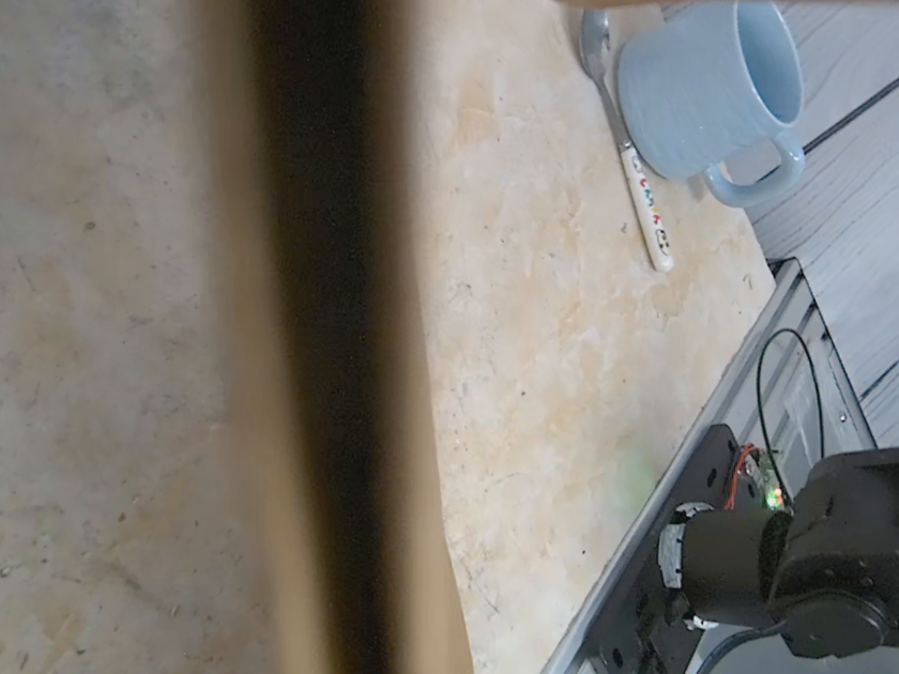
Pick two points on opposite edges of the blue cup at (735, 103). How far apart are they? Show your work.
True span ≈ 12.8 cm
Endpoints: (621, 105), (802, 102)
Span in pixels = √((802 − 621)² + (105 − 102)²) = 181 px
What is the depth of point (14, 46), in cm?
25.6
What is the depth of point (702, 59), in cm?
46.1
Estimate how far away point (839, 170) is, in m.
0.60
